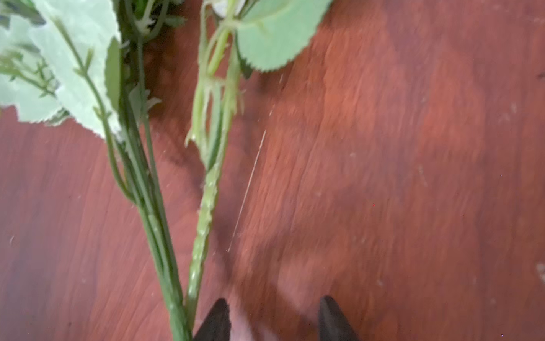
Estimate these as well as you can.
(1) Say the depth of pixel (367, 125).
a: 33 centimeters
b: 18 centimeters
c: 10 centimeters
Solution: c
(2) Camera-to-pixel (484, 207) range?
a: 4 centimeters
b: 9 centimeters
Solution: b
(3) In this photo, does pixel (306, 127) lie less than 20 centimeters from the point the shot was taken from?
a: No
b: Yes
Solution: b
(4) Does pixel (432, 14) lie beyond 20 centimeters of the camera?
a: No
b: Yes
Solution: a
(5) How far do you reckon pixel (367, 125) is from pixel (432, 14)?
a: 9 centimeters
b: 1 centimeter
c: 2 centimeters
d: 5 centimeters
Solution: d
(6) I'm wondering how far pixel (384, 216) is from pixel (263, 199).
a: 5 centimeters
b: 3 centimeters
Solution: a
